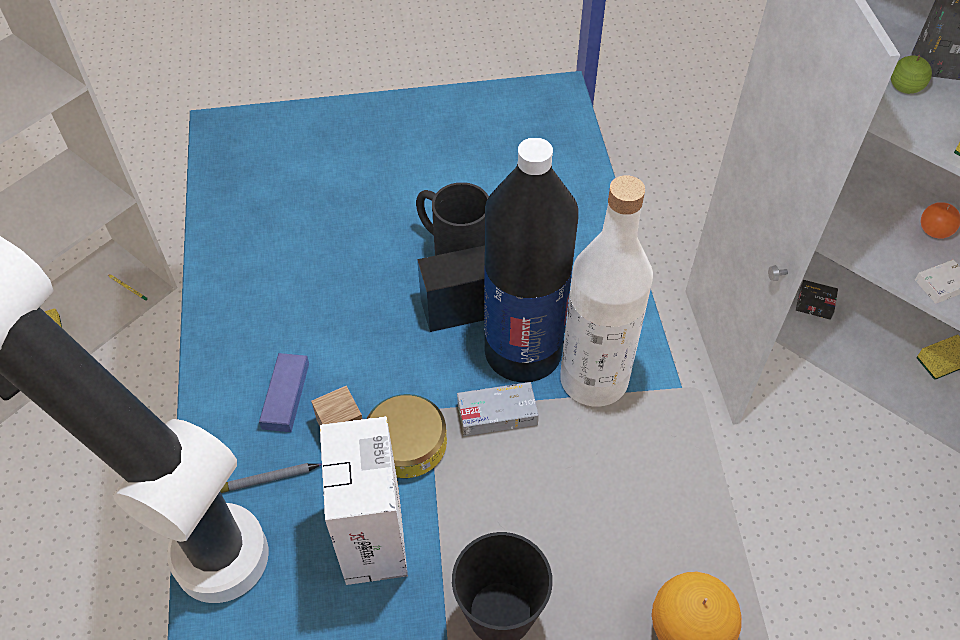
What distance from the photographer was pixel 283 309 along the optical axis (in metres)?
1.119

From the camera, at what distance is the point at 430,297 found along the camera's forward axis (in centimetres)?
104.7

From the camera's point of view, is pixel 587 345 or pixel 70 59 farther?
pixel 70 59

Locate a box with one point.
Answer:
(497, 409)

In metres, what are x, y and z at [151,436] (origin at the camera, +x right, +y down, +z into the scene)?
(-0.259, 0.092, 0.754)

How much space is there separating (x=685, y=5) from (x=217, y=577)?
7.983 ft

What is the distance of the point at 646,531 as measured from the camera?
0.955 metres

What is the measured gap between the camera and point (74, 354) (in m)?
0.709

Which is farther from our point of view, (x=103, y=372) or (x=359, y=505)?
(x=359, y=505)

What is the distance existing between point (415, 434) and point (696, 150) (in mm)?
1730

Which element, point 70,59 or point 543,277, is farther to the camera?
point 70,59

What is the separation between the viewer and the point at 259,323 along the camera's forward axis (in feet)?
3.635

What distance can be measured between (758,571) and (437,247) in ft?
3.553

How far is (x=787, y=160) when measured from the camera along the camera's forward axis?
1.581 m

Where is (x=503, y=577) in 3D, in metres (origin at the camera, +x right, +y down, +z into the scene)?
(0.022, 0.246, 0.914)

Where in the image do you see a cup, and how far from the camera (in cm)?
[501, 585], 91.9 cm

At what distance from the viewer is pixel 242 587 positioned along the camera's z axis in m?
0.906

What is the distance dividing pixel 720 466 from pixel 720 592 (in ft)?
0.581

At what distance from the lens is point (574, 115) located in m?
1.310
